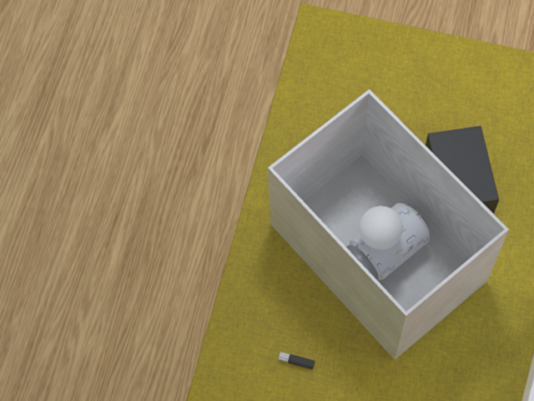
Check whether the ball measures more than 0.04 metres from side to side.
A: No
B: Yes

B

